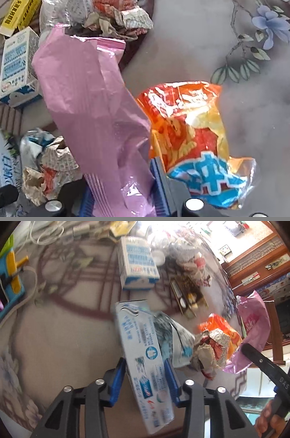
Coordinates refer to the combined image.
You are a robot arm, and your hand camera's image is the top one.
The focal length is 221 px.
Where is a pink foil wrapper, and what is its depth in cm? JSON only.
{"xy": [90, 105], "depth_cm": 8.6}
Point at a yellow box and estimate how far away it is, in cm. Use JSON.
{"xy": [22, 9], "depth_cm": 32.8}
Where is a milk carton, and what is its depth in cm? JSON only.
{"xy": [18, 66], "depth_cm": 26.3}
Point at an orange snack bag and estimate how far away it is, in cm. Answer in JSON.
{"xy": [188, 131], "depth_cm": 13.9}
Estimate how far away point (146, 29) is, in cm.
24.4
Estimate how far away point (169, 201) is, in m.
0.081
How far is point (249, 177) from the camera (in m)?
0.121
